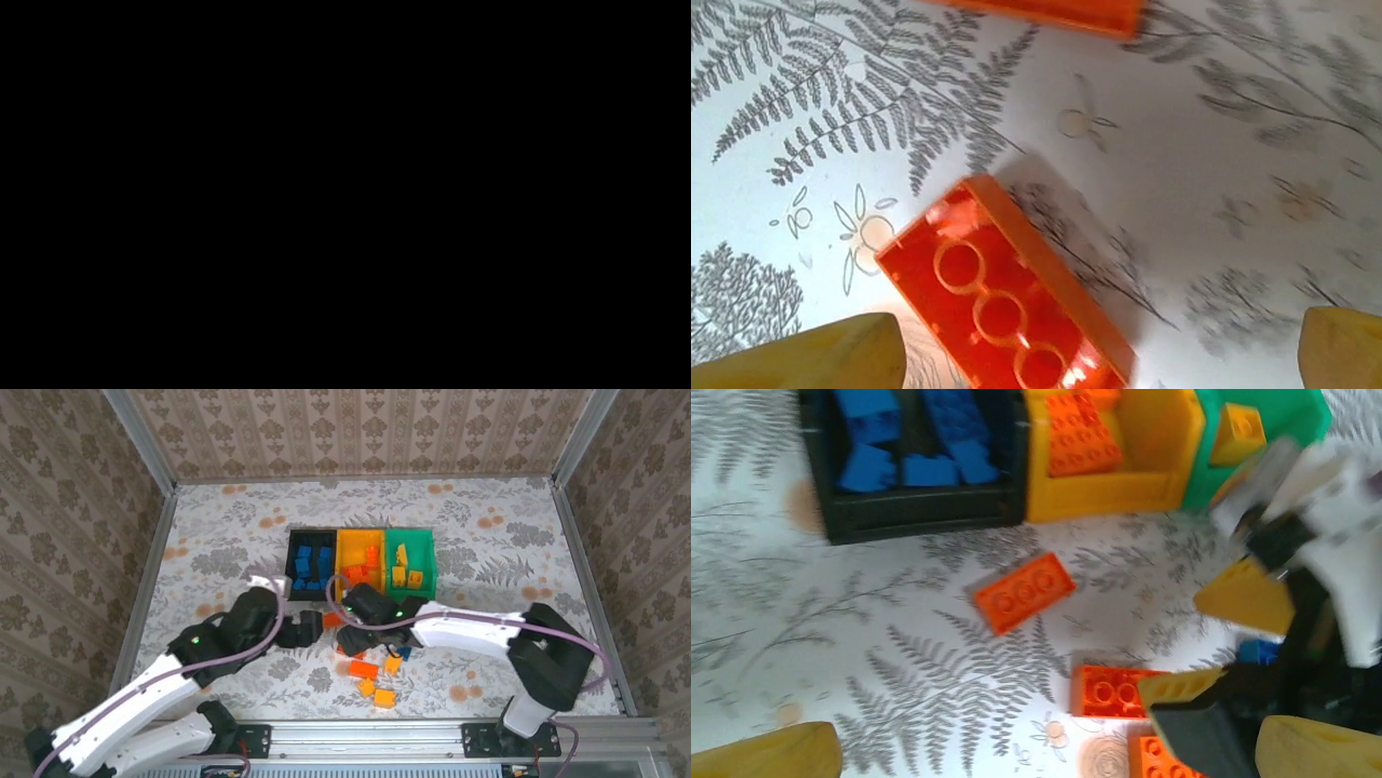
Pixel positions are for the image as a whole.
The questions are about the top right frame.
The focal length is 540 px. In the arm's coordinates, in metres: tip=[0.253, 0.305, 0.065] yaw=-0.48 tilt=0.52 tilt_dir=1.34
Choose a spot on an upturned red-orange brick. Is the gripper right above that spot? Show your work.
Upturned red-orange brick: pixel (1007, 317)
Going straight down, the gripper lands at: (1127, 274)
Gap right in the image ≈ -0.028 m
Gap up in the image ≈ -0.008 m
Image right, in the arm's axes = (cos(yaw), sin(yaw)) = (cos(-0.48), sin(-0.48)) = (0.887, -0.462)
Image up, in the arm's axes = (-sin(yaw), cos(yaw)) = (0.462, 0.887)
Move = gap right × image right + gap up × image up = -0.028 × (0.887, -0.462) + (-0.008) × (0.462, 0.887) = (-0.029, 0.006) m
New position = tip + move = (0.253, 0.305) + (-0.029, 0.006) = (0.224, 0.311) m
Distance to move = √((-0.029)² + 0.006²) = 0.030 m
Lined up (within 0.02 m)? 0.030 ≥ 0.02, so no
